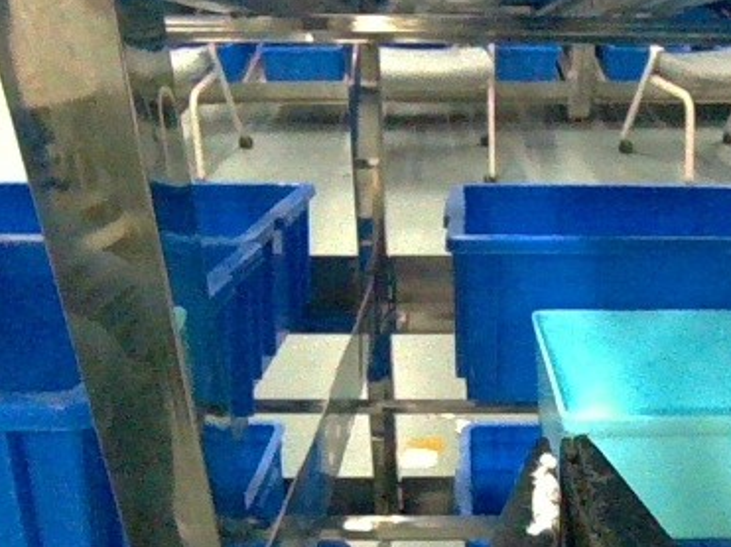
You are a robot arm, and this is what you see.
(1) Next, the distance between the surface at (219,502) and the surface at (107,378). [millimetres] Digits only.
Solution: 69
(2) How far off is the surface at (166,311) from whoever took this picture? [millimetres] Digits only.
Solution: 279
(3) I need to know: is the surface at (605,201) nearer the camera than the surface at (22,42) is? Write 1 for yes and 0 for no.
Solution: 0
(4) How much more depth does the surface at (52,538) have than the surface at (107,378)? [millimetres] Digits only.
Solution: 145
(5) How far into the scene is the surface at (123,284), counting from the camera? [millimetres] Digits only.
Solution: 275
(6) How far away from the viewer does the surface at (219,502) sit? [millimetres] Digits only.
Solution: 324
